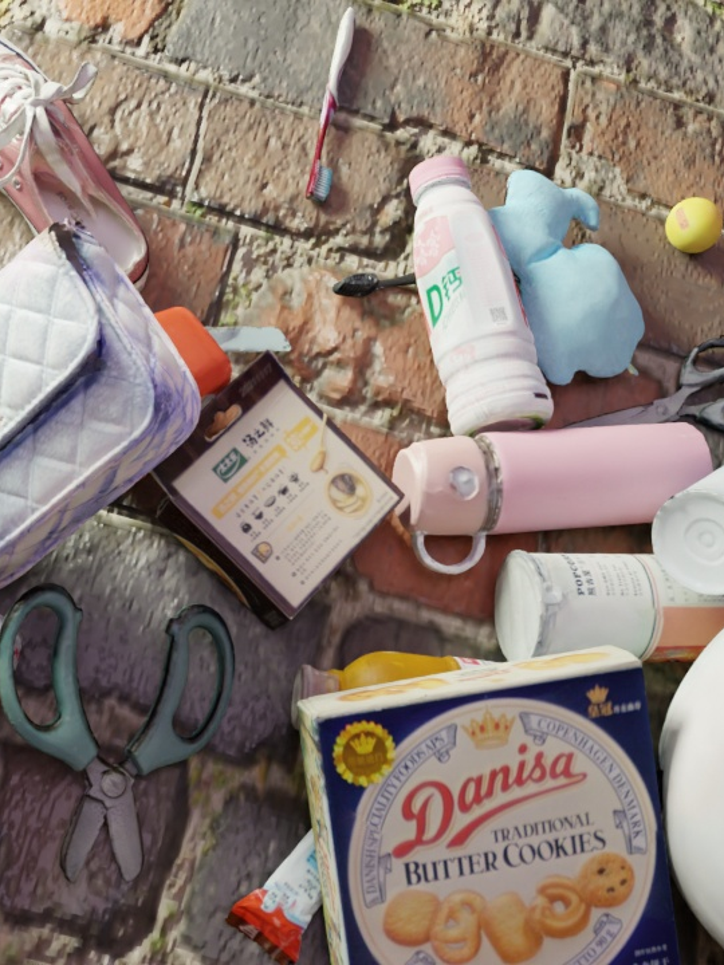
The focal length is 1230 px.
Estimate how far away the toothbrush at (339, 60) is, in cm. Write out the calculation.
Edges: (352, 8), (315, 201)
True size across the view ≈ 14.7 cm
Size in the image = √((352 − 315)² + (201 − 8)²) = 197 px
Distance = focal length × true size / size in the image = 1230 × 14.7 / 197 = 91.8 cm
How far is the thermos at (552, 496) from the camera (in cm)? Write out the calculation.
Edges: (403, 517), (703, 434)
True size across the view ≈ 20.0 cm
Size in the image = √((703 − 403)² + (517 − 434)²) = 311 px
Distance = focal length × true size / size in the image = 1230 × 20.0 / 311 = 79.1 cm
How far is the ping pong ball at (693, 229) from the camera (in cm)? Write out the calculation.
Edges: (664, 225), (723, 225)
True size across the view ≈ 4.4 cm
Size in the image = 723 − 664 = 59 px
Distance = focal length × true size / size in the image = 1230 × 4.4 / 59 = 91.7 cm
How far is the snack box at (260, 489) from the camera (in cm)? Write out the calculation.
Edges: (203, 406), (350, 553)
True size across the view ≈ 12.7 cm
Size in the image = √((350 − 203)² + (553 − 406)²) = 208 px
Distance = focal length × true size / size in the image = 1230 × 12.7 / 208 = 75.1 cm
